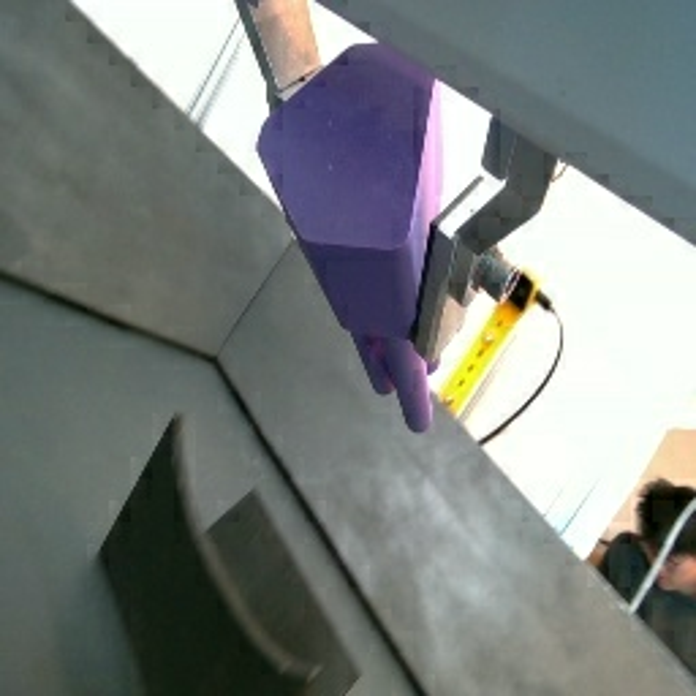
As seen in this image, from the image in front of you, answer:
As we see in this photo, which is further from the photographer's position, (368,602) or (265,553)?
(368,602)

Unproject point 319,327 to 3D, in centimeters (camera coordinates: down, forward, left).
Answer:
(-2.3, 57.0, 2.7)

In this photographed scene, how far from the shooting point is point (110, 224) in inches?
16.09

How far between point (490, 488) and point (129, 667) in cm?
37.6

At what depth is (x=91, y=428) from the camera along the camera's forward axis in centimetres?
29.5

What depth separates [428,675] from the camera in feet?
1.18

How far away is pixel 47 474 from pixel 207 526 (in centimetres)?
10.9

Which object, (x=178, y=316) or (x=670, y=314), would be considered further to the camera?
(x=670, y=314)

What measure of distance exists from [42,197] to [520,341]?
56.4 cm

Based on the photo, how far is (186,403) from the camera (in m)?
0.41

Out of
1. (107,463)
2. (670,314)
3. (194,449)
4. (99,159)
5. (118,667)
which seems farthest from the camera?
(670,314)

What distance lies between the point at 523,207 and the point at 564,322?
0.54 m

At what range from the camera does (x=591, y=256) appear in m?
0.56

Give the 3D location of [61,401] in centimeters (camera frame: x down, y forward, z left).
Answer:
(2.6, 29.2, 19.3)

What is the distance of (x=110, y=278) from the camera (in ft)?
1.33

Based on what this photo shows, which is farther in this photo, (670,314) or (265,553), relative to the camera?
(670,314)

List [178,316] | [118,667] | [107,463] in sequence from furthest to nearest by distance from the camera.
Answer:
[178,316]
[107,463]
[118,667]

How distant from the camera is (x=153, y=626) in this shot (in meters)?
0.21

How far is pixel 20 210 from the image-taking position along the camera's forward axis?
0.34 m

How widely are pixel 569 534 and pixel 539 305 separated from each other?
209 mm

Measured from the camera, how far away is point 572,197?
1.932 feet

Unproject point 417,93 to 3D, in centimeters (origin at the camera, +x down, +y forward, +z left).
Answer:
(-5.4, 11.9, -2.2)

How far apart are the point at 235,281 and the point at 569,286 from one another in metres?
0.45
